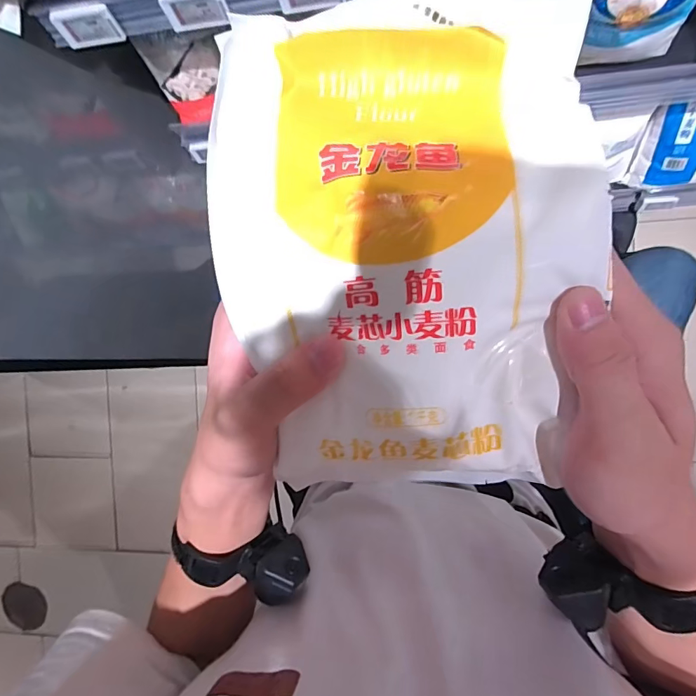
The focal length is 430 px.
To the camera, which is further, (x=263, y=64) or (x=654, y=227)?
(x=654, y=227)

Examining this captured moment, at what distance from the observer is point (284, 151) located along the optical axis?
0.654 ft

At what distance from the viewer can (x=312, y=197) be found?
192 millimetres

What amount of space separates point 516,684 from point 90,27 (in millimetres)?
715

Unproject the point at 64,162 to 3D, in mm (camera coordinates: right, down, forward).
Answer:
(-514, -333, 832)

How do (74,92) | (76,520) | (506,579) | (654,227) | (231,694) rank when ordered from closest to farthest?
(231,694), (506,579), (74,92), (654,227), (76,520)

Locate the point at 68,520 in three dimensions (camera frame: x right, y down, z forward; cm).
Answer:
(-87.6, 54.9, 134.0)

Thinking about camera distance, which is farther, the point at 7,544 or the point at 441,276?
the point at 7,544

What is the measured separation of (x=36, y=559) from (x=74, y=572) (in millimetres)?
130

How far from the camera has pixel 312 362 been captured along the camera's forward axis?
19.2 cm

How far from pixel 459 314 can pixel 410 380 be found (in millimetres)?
34

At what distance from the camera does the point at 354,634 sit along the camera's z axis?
251 millimetres

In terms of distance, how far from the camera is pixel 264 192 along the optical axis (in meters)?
0.195

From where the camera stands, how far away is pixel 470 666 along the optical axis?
229 millimetres

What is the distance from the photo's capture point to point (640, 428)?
0.164 meters

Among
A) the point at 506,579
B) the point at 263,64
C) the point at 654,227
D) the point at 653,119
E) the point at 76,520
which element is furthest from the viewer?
the point at 76,520

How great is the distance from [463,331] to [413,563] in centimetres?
22.3

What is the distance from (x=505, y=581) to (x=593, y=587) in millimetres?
74

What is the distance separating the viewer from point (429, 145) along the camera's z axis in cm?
18.9

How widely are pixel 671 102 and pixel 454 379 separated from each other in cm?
89.5

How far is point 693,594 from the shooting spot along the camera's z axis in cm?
21.6

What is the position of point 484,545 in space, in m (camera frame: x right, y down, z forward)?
(0.110, 0.160, 0.335)

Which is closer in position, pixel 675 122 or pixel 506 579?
pixel 506 579
